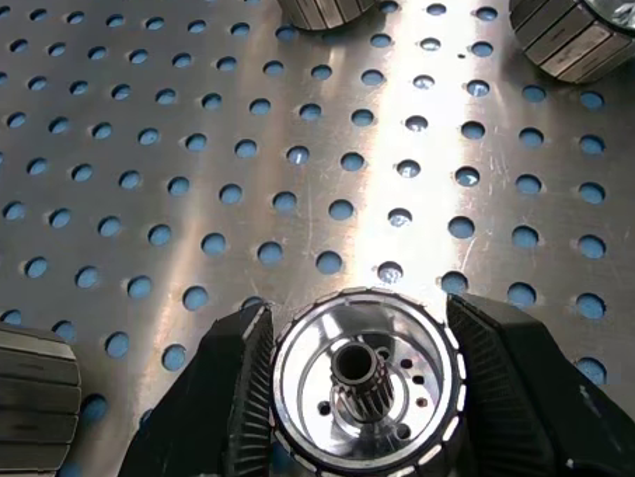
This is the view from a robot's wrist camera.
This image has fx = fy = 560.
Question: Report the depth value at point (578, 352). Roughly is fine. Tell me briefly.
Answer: Along the camera's viewing axis, point (578, 352) is 116 mm out.

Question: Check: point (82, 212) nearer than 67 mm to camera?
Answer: No.

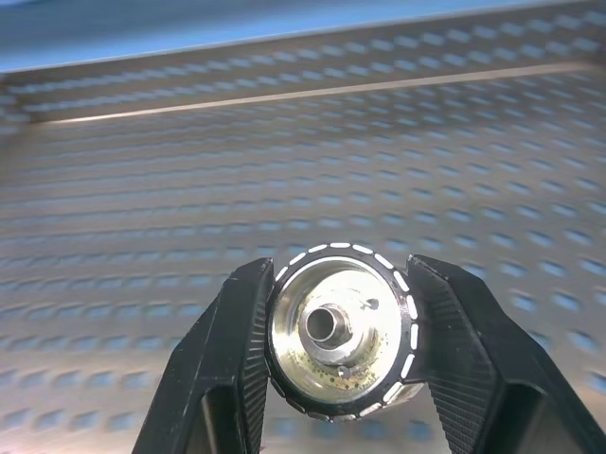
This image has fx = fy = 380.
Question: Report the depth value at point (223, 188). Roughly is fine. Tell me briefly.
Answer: Along the camera's viewing axis, point (223, 188) is 235 mm out.

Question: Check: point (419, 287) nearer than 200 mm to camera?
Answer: Yes.

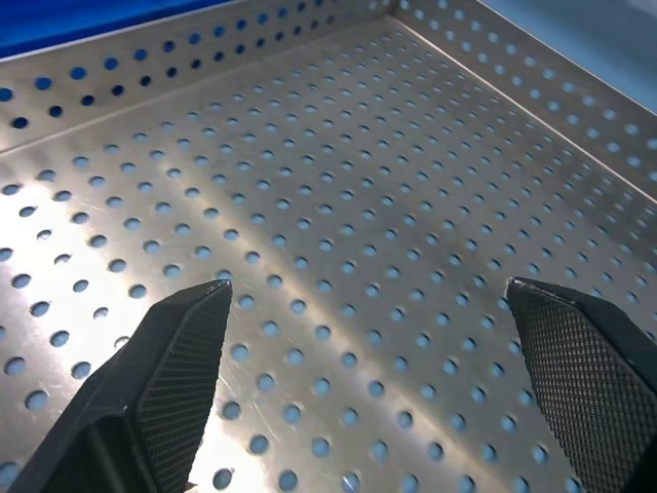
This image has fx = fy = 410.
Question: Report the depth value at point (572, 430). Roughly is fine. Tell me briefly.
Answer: Along the camera's viewing axis, point (572, 430) is 76 mm out.

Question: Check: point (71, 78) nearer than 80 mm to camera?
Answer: No.

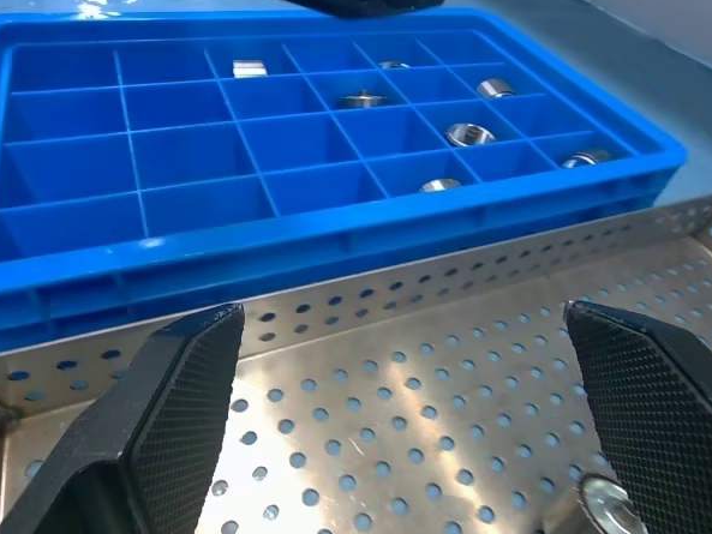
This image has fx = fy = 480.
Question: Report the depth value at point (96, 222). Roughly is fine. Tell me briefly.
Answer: Along the camera's viewing axis, point (96, 222) is 219 mm out.

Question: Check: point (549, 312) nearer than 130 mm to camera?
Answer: No.

